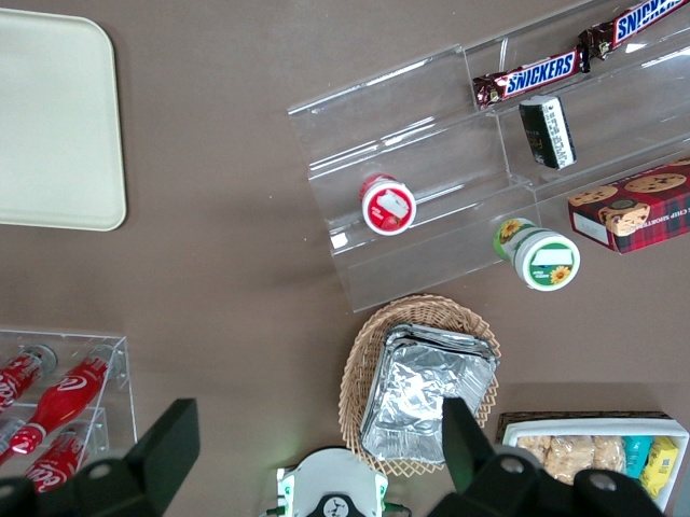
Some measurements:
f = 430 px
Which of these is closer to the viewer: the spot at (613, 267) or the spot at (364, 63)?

The spot at (364, 63)

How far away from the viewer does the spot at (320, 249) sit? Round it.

~60cm

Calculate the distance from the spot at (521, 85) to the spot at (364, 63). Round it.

~18cm

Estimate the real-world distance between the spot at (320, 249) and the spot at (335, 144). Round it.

~14cm

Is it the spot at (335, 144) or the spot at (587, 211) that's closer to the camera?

The spot at (587, 211)

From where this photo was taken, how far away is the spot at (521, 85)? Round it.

~47cm

